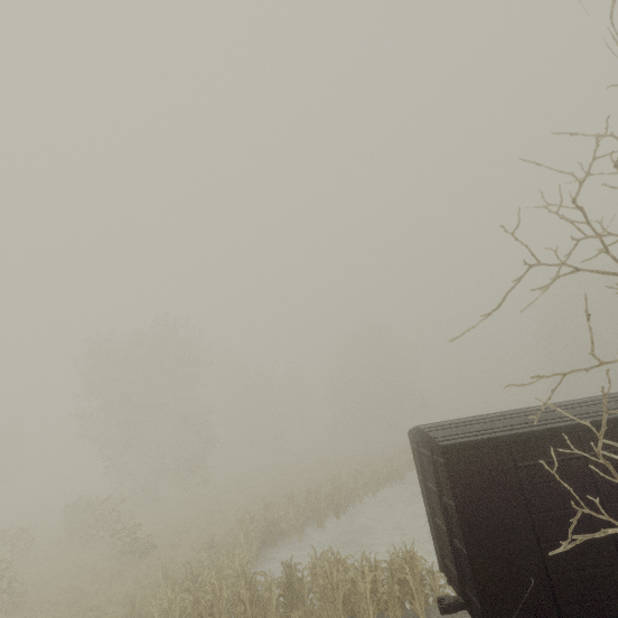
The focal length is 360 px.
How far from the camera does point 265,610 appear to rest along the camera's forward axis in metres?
10.7

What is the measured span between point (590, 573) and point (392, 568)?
5469mm

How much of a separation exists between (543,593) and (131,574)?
58.4ft

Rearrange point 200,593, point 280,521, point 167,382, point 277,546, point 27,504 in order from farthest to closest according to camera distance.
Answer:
point 27,504, point 167,382, point 280,521, point 277,546, point 200,593

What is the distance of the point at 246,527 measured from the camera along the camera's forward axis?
16.5 meters

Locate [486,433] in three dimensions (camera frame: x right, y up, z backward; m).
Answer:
(3.64, -2.62, -7.47)

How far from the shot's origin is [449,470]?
23.6ft

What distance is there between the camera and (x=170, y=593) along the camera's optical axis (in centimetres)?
1083

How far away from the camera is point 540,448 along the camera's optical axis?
7.20 metres

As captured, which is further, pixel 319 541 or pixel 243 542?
pixel 319 541

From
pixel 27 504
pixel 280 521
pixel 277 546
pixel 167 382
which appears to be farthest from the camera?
pixel 27 504

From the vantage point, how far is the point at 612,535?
22.0 feet

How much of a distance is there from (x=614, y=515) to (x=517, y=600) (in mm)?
2402

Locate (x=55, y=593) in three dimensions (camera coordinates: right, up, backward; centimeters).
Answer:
(-1160, -1310, -1526)

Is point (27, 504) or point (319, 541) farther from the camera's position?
point (27, 504)

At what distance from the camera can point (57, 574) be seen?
56.6 ft

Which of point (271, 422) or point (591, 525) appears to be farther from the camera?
point (271, 422)

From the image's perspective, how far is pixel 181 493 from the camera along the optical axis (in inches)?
1363
